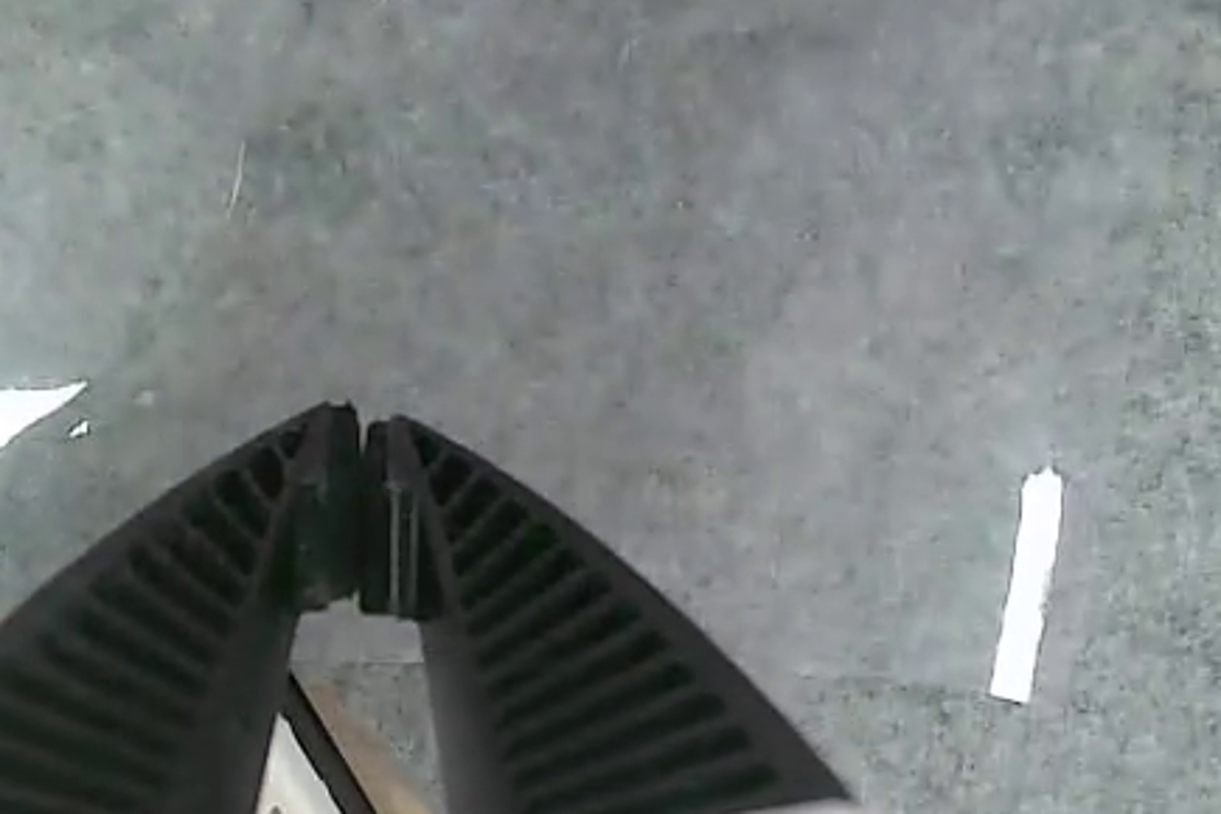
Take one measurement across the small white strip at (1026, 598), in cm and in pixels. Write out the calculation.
Physical size ~ 5.2 cm
Endpoints: (1010, 699), (1047, 466)
Size in the image = sqrt((1047 - 1010)**2 + (699 - 466)**2) = 236 px
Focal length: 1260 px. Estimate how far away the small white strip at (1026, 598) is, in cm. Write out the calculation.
Distance from the camera = focal length * physical size / size in the image = 1260 * 5.2 / 236 = 27.8 cm
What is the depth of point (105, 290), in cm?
22.8
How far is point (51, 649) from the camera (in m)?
0.093
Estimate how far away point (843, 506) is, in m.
0.254
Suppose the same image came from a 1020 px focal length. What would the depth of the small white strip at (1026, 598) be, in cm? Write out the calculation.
Distance from the camera = focal length * physical size / size in the image = 1020 * 5.2 / 236 = 22.5 cm
